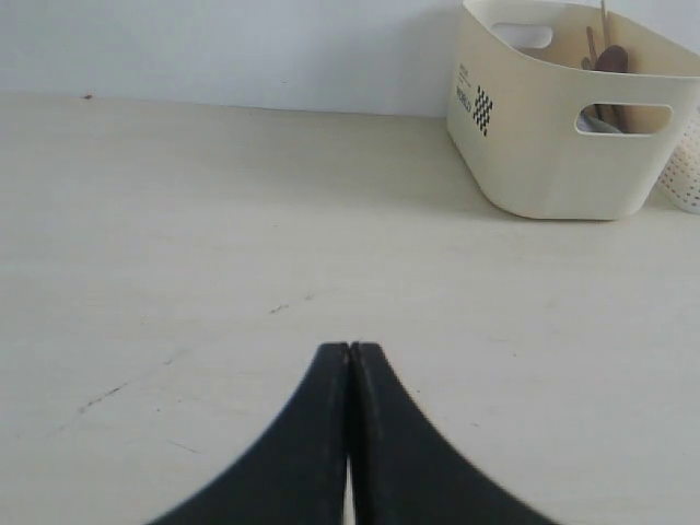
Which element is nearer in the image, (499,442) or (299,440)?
(299,440)

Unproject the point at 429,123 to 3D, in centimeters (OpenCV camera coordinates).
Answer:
(10.1, -14.4, 66.9)

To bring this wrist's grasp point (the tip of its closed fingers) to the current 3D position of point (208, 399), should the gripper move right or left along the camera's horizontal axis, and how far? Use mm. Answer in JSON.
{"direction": "left", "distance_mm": 82}

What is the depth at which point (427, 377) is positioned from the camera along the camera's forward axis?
338mm

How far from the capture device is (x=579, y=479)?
0.954 feet

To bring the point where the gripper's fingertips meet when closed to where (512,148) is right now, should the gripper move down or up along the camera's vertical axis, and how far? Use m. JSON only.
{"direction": "up", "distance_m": 0.111}

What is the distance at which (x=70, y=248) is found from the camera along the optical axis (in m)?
0.413

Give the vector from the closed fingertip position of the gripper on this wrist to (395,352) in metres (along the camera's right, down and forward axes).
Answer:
(0.029, 0.043, 0.233)

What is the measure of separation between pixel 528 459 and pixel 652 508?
63mm

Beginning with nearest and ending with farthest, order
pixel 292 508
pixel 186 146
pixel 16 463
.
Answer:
pixel 292 508, pixel 16 463, pixel 186 146

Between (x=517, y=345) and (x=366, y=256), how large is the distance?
0.134m

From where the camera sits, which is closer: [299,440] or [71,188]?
[299,440]

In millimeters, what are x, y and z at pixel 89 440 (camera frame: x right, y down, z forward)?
(-136, 106, 286)

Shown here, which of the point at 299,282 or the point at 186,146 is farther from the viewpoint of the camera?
the point at 186,146

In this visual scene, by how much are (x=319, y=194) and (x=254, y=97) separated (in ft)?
0.699

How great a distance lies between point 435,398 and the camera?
1.068ft

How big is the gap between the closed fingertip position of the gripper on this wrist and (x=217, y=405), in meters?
0.214

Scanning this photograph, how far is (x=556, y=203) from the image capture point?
487 mm

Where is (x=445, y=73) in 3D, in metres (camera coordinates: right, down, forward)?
(0.117, -0.199, 0.650)

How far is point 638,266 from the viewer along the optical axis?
1.499 feet

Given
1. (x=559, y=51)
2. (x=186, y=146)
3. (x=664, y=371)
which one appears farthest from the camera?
(x=559, y=51)

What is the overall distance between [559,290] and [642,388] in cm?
9.5

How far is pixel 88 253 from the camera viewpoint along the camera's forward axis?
410 mm

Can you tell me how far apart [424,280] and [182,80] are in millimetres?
403

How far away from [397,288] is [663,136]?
10.19 inches

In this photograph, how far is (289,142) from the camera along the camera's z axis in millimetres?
592

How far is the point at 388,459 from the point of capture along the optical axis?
73 mm
